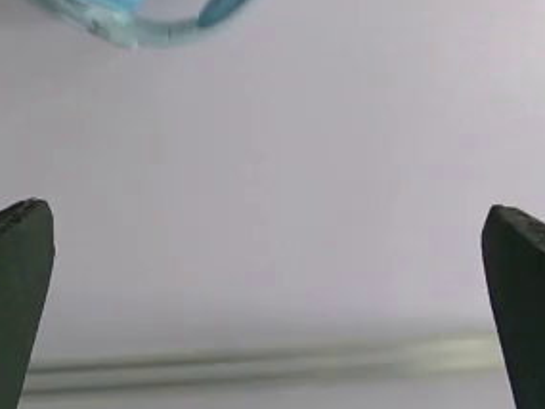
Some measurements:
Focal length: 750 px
The distance between the camera and pixel (x=207, y=65) comes out to 25 in.
By my estimate, pixel (x=345, y=356) is 32 in from the camera.
The estimated distance from pixel (x=140, y=224) to pixel (x=345, y=356) is 11 in.
The camera sees pixel (x=96, y=16) at a depth of 20 in.
The estimated depth of pixel (x=96, y=360) from the camera is 31 in.
Along the camera's viewing axis, pixel (x=421, y=369) is 32 in out.
Pixel (x=140, y=224) appears at a camera distance of 28 in.
The z-distance from the camera to pixel (x=205, y=199) is 27 in.
